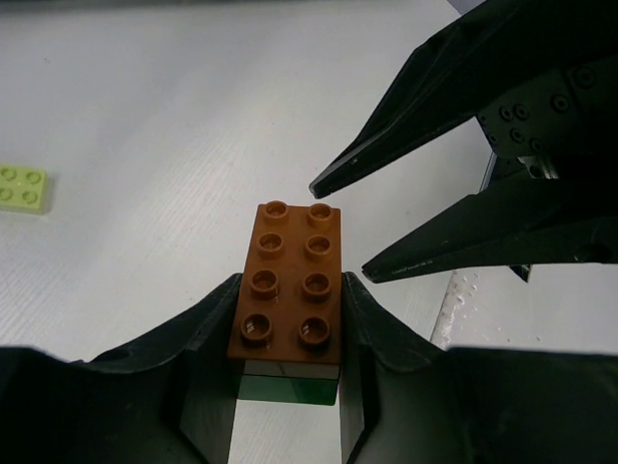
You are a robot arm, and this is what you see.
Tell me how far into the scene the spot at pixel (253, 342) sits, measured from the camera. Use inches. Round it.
The depth is 4 inches.
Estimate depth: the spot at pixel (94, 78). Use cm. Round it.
Depth: 35 centimetres.
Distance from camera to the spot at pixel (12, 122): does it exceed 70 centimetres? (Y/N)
N
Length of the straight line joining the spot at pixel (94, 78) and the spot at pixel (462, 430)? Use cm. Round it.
I'd say 41 centimetres.
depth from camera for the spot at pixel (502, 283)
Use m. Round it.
Depth: 0.53 metres.
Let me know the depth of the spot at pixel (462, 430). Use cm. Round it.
Its depth is about 4 centimetres.
